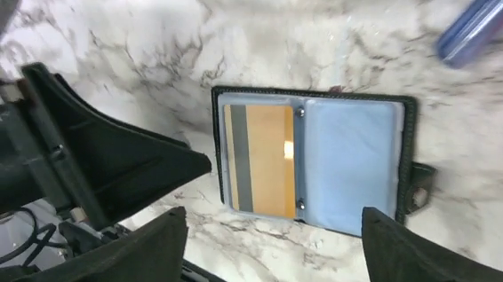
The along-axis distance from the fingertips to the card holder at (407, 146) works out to 0.07m.
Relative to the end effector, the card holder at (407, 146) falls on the right.
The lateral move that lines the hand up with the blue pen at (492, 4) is 0.10m to the right.
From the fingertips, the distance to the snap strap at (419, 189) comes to 0.12m.
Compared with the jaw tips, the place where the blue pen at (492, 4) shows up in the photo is higher.
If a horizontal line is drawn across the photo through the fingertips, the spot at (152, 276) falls below it.
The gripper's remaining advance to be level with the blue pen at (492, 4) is 0.08m.
